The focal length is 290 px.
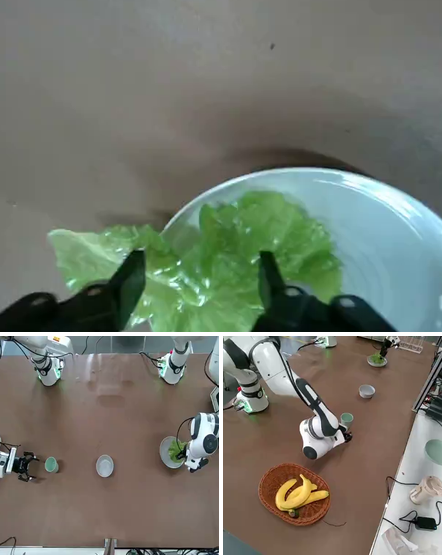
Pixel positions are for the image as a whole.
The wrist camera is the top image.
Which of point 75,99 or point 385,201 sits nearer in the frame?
point 385,201

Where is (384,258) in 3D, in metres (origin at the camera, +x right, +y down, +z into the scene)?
(0.088, 0.050, 0.152)

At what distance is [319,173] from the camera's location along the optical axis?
132mm

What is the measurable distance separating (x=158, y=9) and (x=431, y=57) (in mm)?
130

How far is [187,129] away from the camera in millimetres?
157

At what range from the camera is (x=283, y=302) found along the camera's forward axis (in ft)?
0.32

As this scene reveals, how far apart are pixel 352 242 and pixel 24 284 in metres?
0.24

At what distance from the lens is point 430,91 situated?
5.21 inches

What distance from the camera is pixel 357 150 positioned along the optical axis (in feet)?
0.48

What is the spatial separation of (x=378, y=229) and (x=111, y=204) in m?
0.15

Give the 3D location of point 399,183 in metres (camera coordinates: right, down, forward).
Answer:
(0.093, 0.009, 0.148)

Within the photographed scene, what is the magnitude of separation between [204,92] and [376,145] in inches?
3.63

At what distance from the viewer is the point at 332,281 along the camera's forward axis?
0.15 meters

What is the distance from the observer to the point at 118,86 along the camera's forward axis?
156mm

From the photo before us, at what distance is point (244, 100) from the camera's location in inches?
5.81

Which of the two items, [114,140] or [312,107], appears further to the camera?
[114,140]
